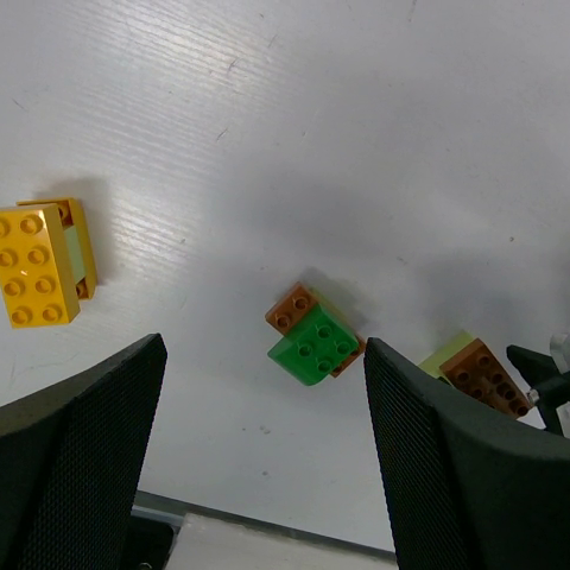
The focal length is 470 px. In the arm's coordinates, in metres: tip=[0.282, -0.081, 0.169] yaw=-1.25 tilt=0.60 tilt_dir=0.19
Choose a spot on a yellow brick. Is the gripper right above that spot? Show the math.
Yellow brick: pixel (31, 264)
Spot straight below the gripper: (252, 244)
Error right in the picture ≈ -0.115 m
Error up in the picture ≈ 0.002 m
Picture right, in the arm's axes = (cos(yaw), sin(yaw)) = (cos(-1.25), sin(-1.25)) = (0.315, -0.949)
Picture up, in the arm's axes = (-sin(yaw), cos(yaw)) = (0.949, 0.315)
Move = error right × picture right + error up × picture up = -0.115 × (0.315, -0.949) + 0.002 × (0.949, 0.315) = (-0.034, 0.110) m
New position = tip + move = (0.282, -0.081) + (-0.034, 0.110) = (0.248, 0.029) m
Length of the move = √((-0.034)² + 0.110²) = 0.115 m
Lined up (within 0.02 m)? 0.115 ≥ 0.02, so no
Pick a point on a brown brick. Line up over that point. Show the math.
Brown brick: pixel (476, 369)
Spot straight below the gripper: (252, 244)
Error right in the picture ≈ 0.140 m
Error up in the picture ≈ -0.072 m
Picture right, in the arm's axes = (cos(yaw), sin(yaw)) = (cos(-1.25), sin(-1.25)) = (0.315, -0.949)
Picture up, in the arm's axes = (-sin(yaw), cos(yaw)) = (0.949, 0.315)
Move = error right × picture right + error up × picture up = 0.140 × (0.315, -0.949) + (-0.072) × (0.949, 0.315) = (-0.024, -0.156) m
New position = tip + move = (0.282, -0.081) + (-0.024, -0.156) = (0.258, -0.237) m
Length of the move = √((-0.024)² + (-0.156)²) = 0.158 m
Lined up to begin with (within 0.02 m)? 0.158 ≥ 0.02, so no
